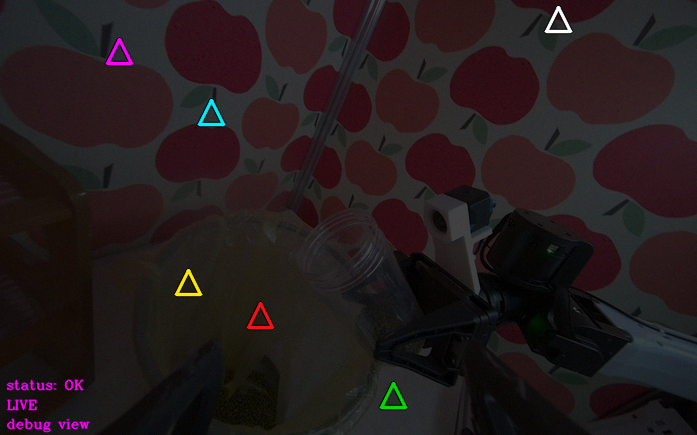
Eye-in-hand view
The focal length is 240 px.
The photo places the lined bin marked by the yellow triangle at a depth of 25.0 centimetres.
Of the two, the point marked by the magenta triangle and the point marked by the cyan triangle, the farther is the point marked by the cyan triangle.
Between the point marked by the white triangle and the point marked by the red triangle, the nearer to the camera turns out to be the point marked by the red triangle.
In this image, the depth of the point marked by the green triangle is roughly 51.7 centimetres.
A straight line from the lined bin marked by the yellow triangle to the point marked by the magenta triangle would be 34.3 centimetres long.
